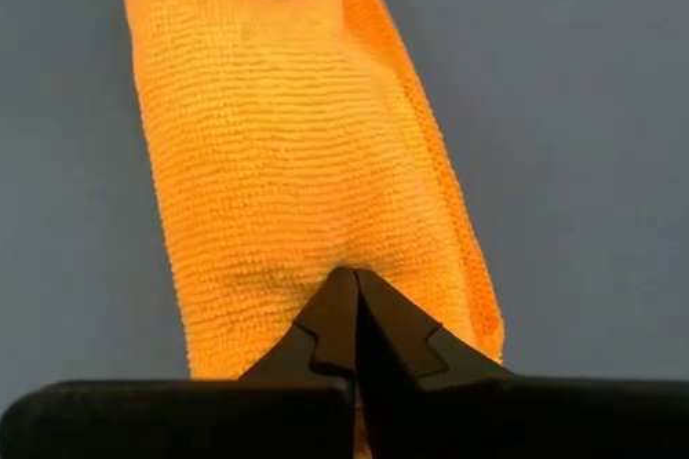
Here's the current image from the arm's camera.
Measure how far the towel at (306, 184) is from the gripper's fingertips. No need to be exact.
3 cm
